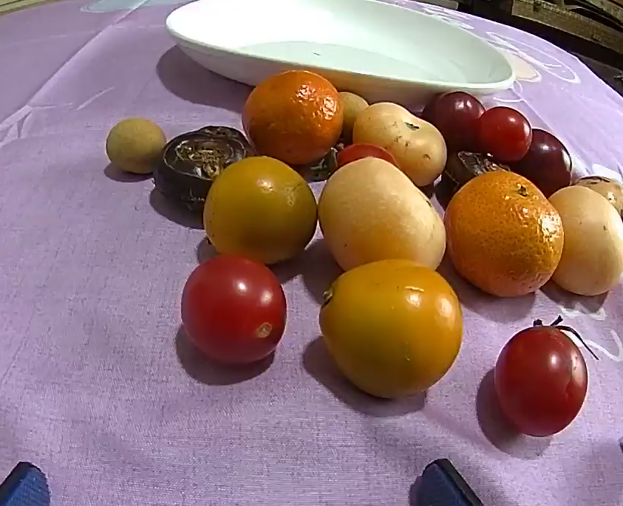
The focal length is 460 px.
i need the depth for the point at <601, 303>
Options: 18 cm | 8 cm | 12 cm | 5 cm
18 cm
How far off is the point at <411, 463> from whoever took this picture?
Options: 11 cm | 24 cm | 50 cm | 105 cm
11 cm
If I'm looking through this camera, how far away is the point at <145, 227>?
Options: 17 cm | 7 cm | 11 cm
17 cm
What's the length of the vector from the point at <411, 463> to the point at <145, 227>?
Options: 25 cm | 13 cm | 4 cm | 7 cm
13 cm
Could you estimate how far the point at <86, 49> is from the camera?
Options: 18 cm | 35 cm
35 cm
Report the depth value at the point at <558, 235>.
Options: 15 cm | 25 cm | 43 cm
15 cm
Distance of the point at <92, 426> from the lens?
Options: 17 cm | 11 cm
11 cm
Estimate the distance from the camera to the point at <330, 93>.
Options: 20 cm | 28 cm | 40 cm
20 cm
